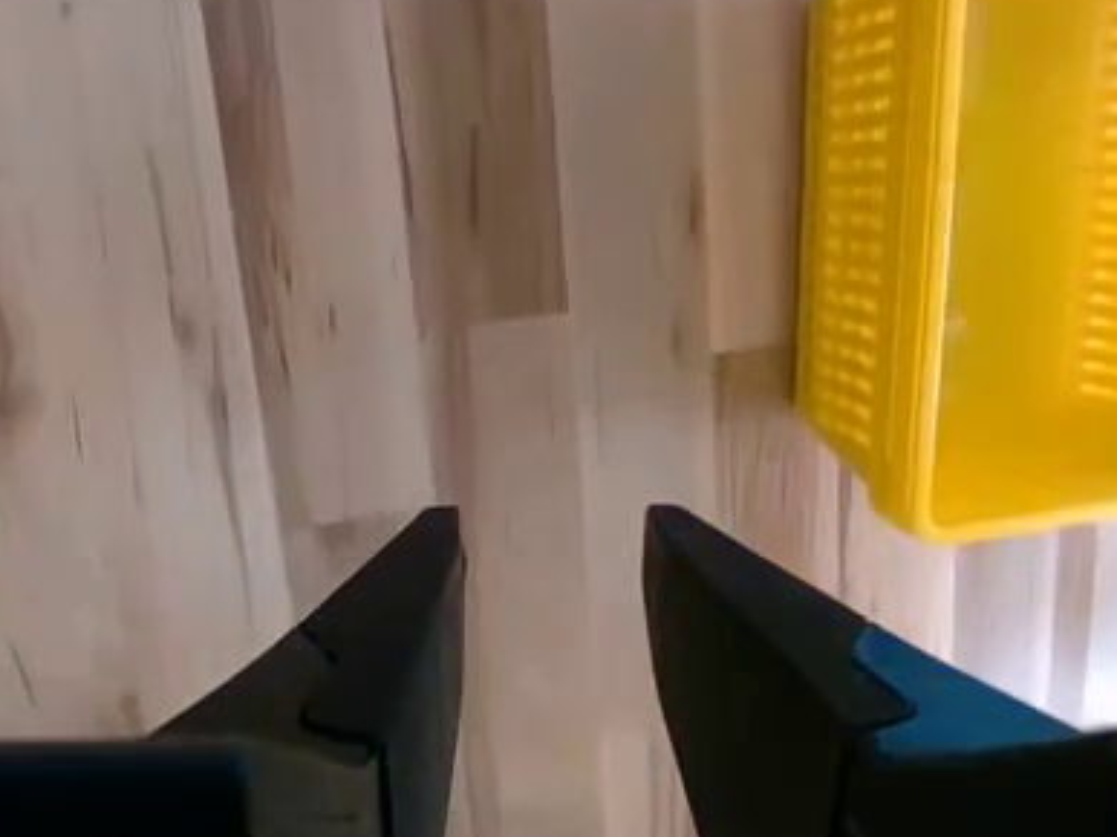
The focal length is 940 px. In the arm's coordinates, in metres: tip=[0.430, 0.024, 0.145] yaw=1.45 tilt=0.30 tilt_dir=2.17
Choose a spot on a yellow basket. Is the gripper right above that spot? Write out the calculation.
Yellow basket: pixel (1078, 27)
Where the gripper would land: (390, 366)
Error right in the image ≈ 0.203 m
Error up in the image ≈ 0.096 m
Image right, in the arm's axes = (cos(yaw), sin(yaw)) = (cos(1.45), sin(1.45)) = (0.121, 0.993)
Image up, in the arm's axes = (-sin(yaw), cos(yaw)) = (-0.993, 0.121)
Move = error right × image right + error up × image up = 0.203 × (0.121, 0.993) + 0.096 × (-0.993, 0.121) = (-0.071, 0.213) m
New position = tip + move = (0.430, 0.024) + (-0.071, 0.213) = (0.359, 0.237) m
Distance to move = √((-0.071)² + 0.213²) = 0.225 m
Lined up (within 0.02 m)? 0.225 ≥ 0.02, so no
